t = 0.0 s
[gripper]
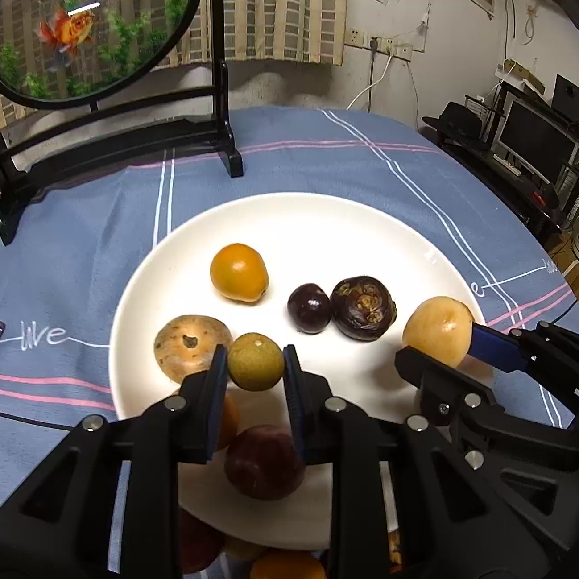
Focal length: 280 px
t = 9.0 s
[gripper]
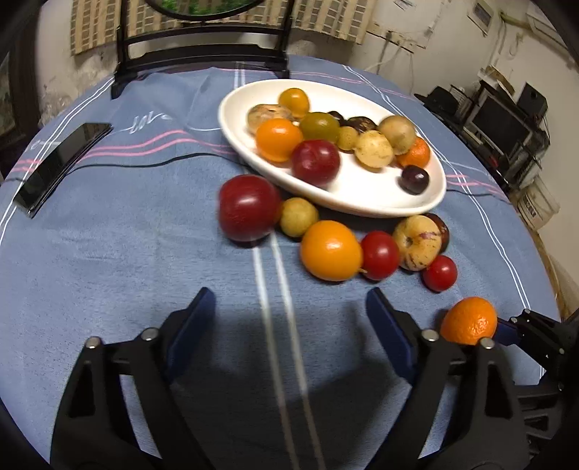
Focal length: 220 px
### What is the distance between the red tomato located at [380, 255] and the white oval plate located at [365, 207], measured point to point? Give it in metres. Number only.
0.032

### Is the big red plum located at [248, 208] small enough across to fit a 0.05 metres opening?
Yes.

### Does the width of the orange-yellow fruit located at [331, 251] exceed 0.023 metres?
Yes.

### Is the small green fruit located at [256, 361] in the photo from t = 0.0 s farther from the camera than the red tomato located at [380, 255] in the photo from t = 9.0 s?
No.

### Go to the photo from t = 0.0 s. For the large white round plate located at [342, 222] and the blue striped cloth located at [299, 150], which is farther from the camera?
blue striped cloth

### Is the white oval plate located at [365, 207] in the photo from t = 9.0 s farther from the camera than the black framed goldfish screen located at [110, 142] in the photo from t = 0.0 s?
No.

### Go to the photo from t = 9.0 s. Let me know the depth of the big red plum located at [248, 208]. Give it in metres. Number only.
0.120

